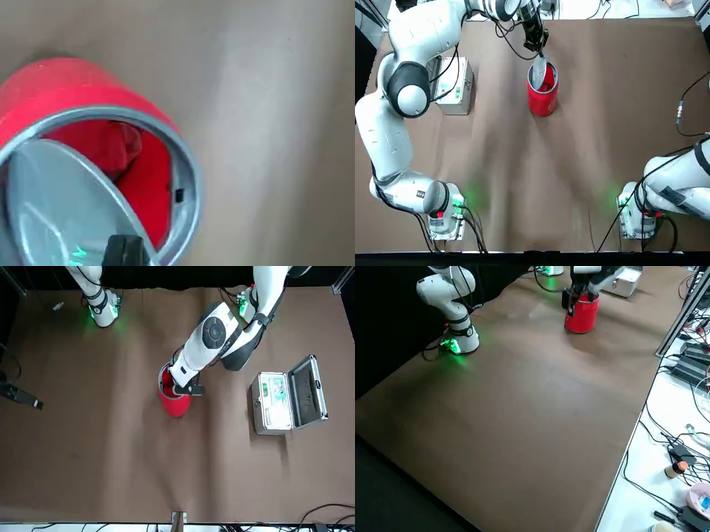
The depth of the can at (72, 164) is 18.6 centimeters.
The depth of the slanted lid at (58, 213) is 19.0 centimeters.
The depth of pixel (66, 182) is 18.7 centimeters.
The depth of pixel (35, 156) is 20.1 centimeters.
The depth of pixel (331, 26) is 54.2 centimeters.
